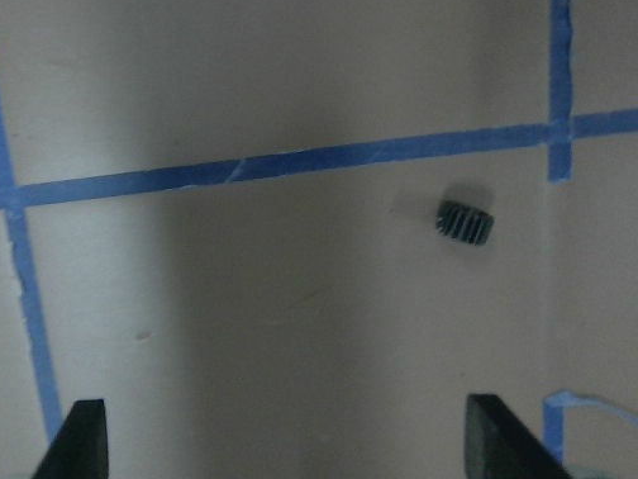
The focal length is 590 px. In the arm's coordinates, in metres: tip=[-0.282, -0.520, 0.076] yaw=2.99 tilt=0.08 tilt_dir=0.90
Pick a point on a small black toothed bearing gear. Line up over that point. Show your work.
Small black toothed bearing gear: at (463, 222)
Spot straight below the gripper: (274, 279)
Gap right in the image ≈ 0.082 m
Gap up in the image ≈ 0.028 m
Image right, in the arm's axes = (cos(yaw), sin(yaw)) = (cos(2.99), sin(2.99)) = (-0.989, 0.151)
Image up, in the arm's axes = (-sin(yaw), cos(yaw)) = (-0.151, -0.989)
Move = gap right × image right + gap up × image up = 0.082 × (-0.989, 0.151) + 0.028 × (-0.151, -0.989) = (-0.085, -0.015) m
New position = tip + move = (-0.282, -0.520) + (-0.085, -0.015) = (-0.367, -0.535) m
Length of the move = √((-0.085)² + (-0.015)²) = 0.086 m
Already lined up (within 0.02 m)? 0.086 ≥ 0.02, so no
